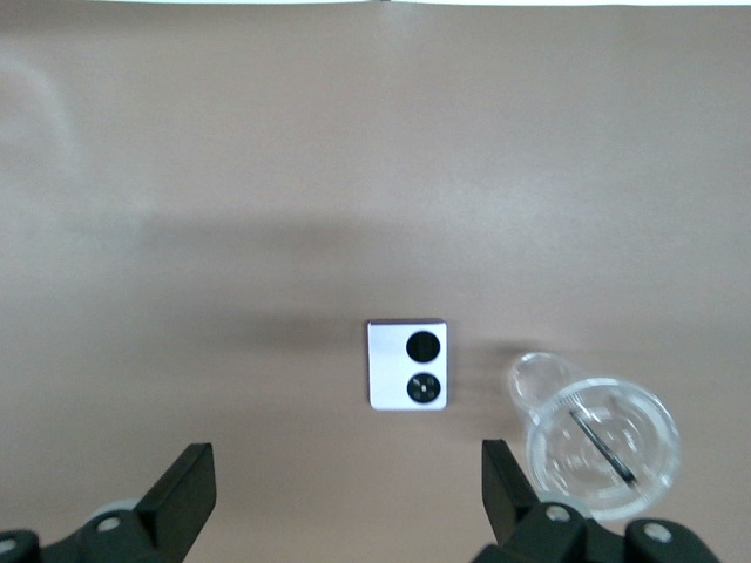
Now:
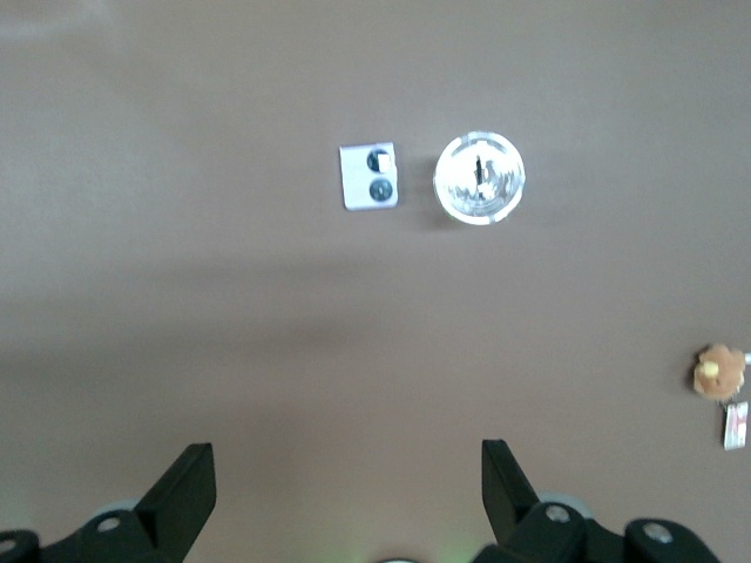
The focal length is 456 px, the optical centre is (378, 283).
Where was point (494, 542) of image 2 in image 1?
on the gripper
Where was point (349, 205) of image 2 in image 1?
[375, 404]
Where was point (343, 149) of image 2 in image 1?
[373, 326]
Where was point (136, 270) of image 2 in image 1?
[70, 463]
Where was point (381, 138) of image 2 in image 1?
[430, 314]
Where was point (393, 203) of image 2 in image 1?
[440, 405]
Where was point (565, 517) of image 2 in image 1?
on the gripper
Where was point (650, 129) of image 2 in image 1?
out of view
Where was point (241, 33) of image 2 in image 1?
[236, 154]
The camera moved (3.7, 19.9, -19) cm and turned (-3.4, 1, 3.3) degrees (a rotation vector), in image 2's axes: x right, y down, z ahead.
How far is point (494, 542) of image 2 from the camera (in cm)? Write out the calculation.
Same point in image 1: it moves with the camera, so can't triangulate
Estimated depth ~ 73.2 cm
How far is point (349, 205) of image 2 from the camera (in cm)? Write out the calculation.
Same point in image 1: (375, 404)
Lens distortion: small
With the camera's turn undone = (375, 404) rotated by (3.4, -1, -3.3) degrees = (373, 376)
Parallax in y = 376 - 205 = 171 px
Pixels from centre = 376 - 283 = 93 px
Depth = (focal length * move down - pixels from centre * move ahead) / parallax = (456 * 19.9 - 93 * (-19)) / 171 = (9074.4 - (-1767)) / 171 = 10841.4 / 171 = 63.4 cm
